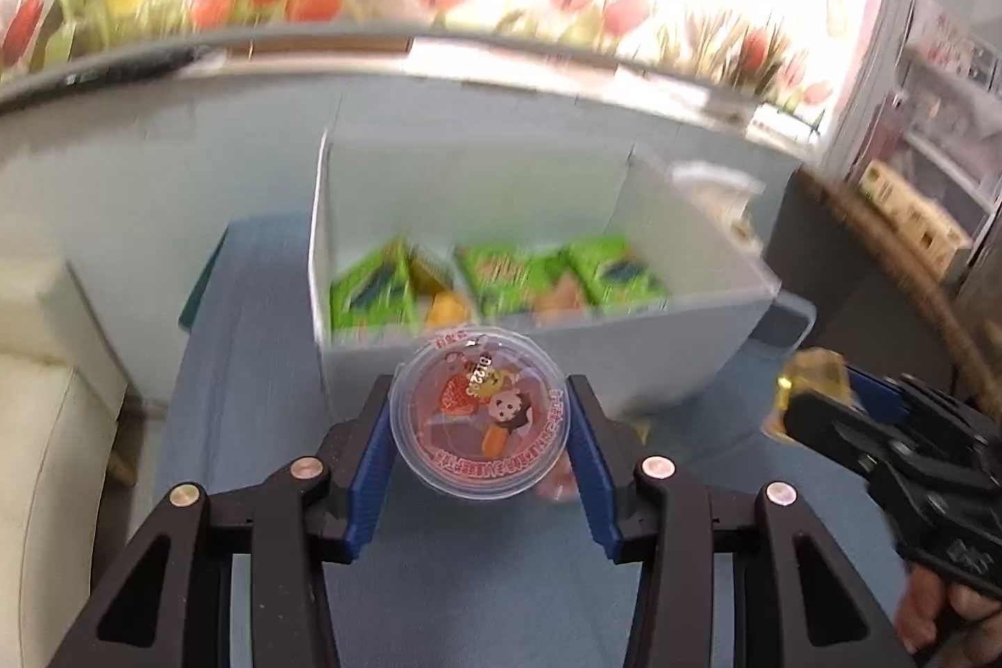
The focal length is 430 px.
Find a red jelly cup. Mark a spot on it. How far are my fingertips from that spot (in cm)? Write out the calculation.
Where the fingertips would meet: pixel (483, 386), depth ≈ 13.1 cm
Red jelly cup: pixel (480, 416), depth ≈ 11.0 cm
Ahead = object depth - fingertip depth = 11.0 - 13.1 = -2.1 cm
Right of the fingertips ≈ -0.1 cm
Down from the fingertips ≈ 0.3 cm
Total distance = √(ahead² + right² + down²) = √((-2.1)² + (-0.1)² + 0.3²) = 2.1 cm
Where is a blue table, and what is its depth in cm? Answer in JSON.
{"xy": [477, 613], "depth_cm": 17.8}
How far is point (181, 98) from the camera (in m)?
0.37
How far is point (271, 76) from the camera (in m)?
0.39
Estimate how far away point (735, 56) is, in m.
0.50
